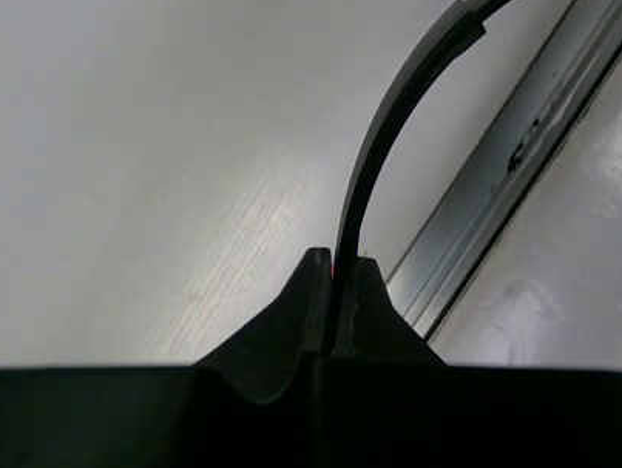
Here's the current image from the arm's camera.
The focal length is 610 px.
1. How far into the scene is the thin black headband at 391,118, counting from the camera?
Relative to the camera, the thin black headband at 391,118 sits at a depth of 11.4 cm.
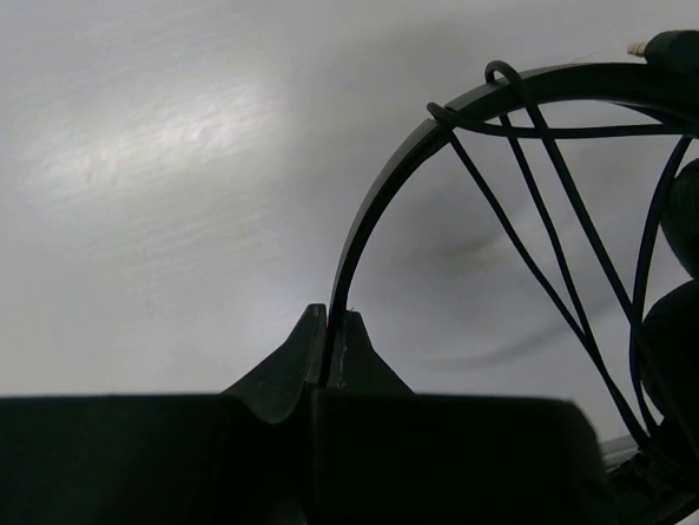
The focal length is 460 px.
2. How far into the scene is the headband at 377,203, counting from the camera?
Relative to the camera, the headband at 377,203 sits at a depth of 11.7 cm.
